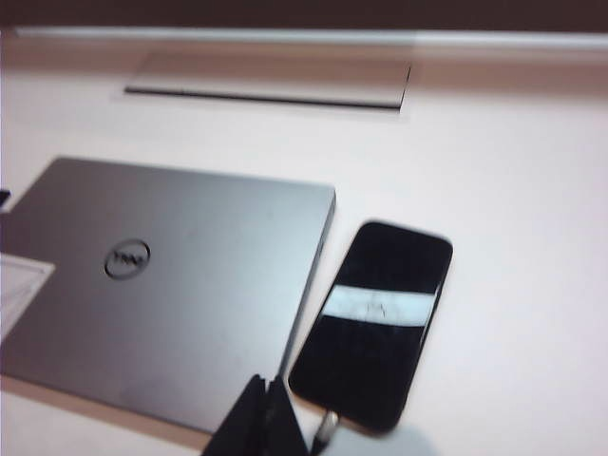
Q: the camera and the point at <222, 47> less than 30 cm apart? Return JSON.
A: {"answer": false}
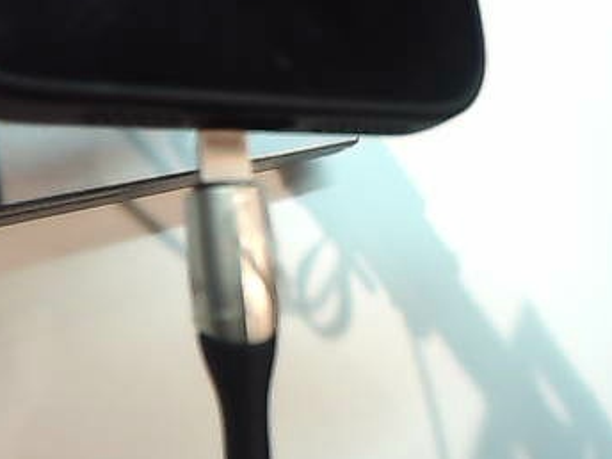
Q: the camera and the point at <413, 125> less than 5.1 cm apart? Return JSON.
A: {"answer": false}
